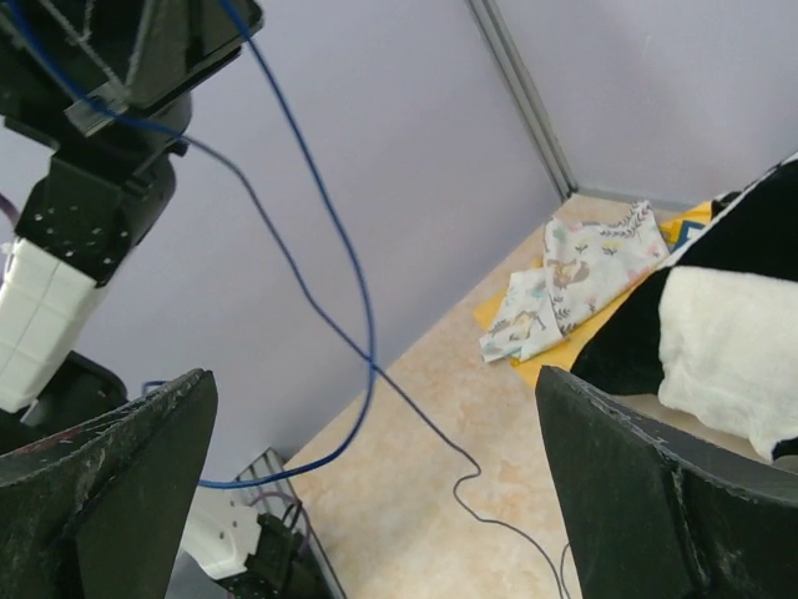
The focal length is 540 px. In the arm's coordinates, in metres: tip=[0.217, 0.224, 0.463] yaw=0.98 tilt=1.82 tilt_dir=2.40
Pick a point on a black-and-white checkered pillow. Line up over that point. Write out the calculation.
Black-and-white checkered pillow: at (762, 331)
Going straight down, the gripper lands: below the picture
Offset right in the picture: about 0.186 m
Offset up in the picture: about 0.224 m
Picture right, in the arm's axes = (cos(yaw), sin(yaw)) = (cos(0.98), sin(0.98)) = (0.557, 0.830)
Picture up, in the arm's axes = (-sin(yaw), cos(yaw)) = (-0.830, 0.557)
Move = offset right * picture right + offset up * picture up = 0.186 * (0.557, 0.830) + 0.224 * (-0.830, 0.557) = (-0.082, 0.279) m
Goal = tip + move = (0.217, 0.224) + (-0.082, 0.279) = (0.135, 0.503) m
Distance to move = sqrt((-0.082)^2 + 0.279^2) = 0.291 m
Lined up already (within 0.02 m)? 0.291 >= 0.02, so no
